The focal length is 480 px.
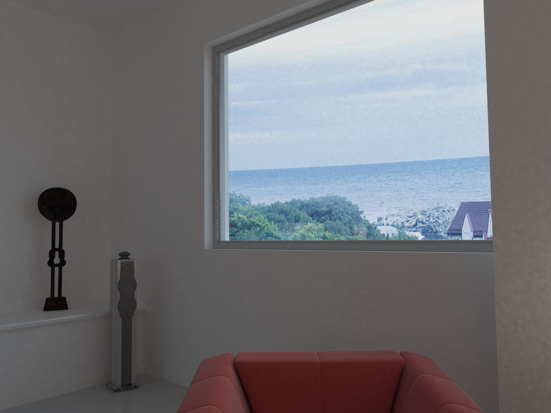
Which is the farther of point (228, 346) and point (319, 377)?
point (228, 346)

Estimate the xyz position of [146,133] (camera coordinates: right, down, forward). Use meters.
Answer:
(-1.27, -0.73, 4.71)

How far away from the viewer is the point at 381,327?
2.98 metres

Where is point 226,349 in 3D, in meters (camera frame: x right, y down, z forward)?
(-0.39, 1.16, 3.86)

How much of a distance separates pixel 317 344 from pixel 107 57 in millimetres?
3791

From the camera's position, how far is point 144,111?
4.75 m

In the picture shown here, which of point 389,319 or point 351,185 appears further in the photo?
point 351,185

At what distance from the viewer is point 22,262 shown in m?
4.38

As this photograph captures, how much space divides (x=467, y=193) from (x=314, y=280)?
1.17 m

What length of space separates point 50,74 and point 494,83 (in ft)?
13.3

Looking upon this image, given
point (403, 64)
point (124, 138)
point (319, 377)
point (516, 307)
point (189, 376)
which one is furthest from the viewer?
point (124, 138)

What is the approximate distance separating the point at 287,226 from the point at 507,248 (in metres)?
1.70

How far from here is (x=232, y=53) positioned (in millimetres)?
4147

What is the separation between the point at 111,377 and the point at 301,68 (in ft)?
10.1

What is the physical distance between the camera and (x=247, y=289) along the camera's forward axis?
374 centimetres

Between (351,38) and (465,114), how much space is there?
3.35 ft

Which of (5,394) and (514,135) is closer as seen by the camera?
(514,135)

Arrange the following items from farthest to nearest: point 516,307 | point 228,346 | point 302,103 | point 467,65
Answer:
point 228,346, point 302,103, point 467,65, point 516,307

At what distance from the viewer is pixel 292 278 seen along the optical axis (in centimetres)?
345

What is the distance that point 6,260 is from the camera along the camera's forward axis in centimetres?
428

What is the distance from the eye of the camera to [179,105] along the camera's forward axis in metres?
4.39

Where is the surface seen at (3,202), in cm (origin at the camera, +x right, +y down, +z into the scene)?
(-244, -4, 428)

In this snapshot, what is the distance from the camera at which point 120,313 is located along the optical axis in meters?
4.09
